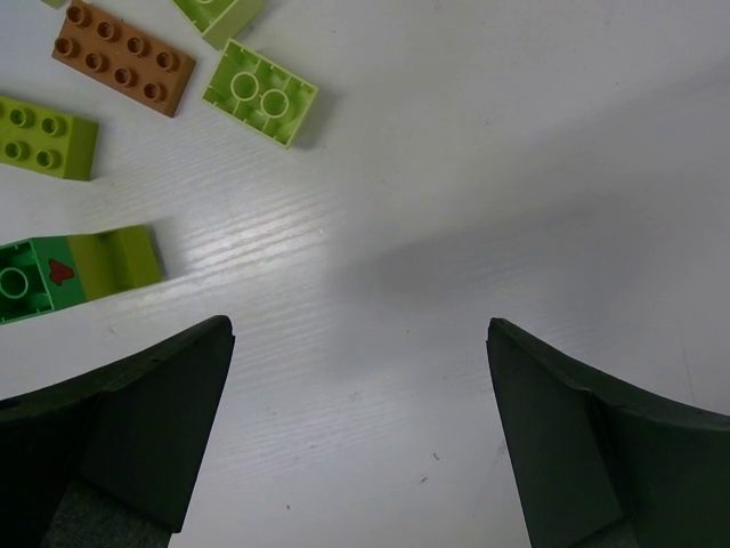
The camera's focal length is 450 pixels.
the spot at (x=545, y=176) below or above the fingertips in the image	Above
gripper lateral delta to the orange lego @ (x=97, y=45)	Left: 13.3 centimetres
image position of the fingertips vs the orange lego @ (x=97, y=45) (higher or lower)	Lower
